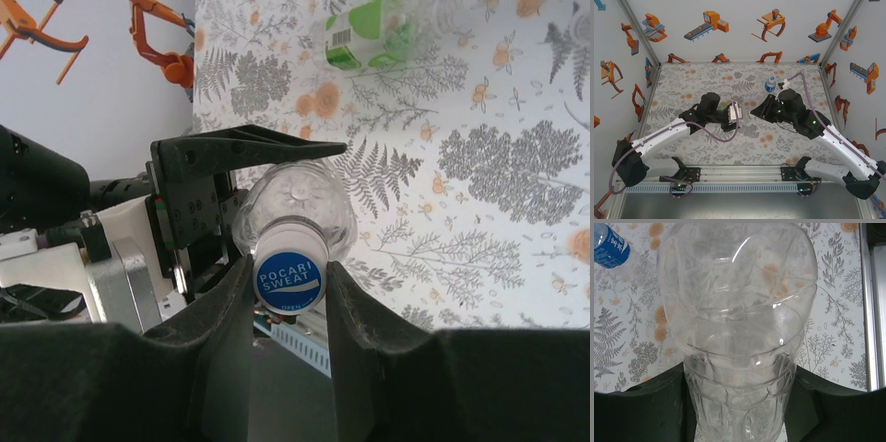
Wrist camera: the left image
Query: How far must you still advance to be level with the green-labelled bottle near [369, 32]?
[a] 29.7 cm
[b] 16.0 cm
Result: [a]
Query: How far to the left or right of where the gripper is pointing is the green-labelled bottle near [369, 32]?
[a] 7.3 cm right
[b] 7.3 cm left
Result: [a]
